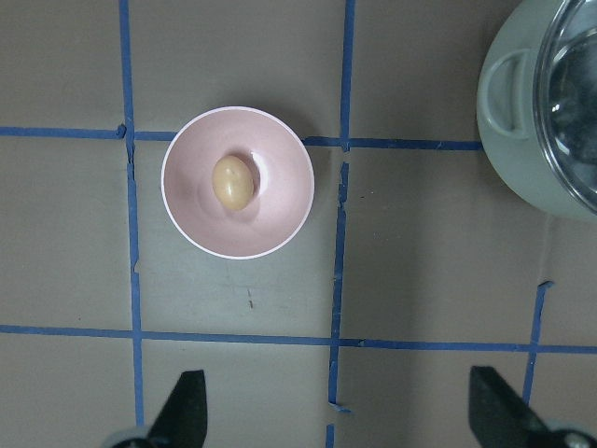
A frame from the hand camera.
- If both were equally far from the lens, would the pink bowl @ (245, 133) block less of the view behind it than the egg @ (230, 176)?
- no
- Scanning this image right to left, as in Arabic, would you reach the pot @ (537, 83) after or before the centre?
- before
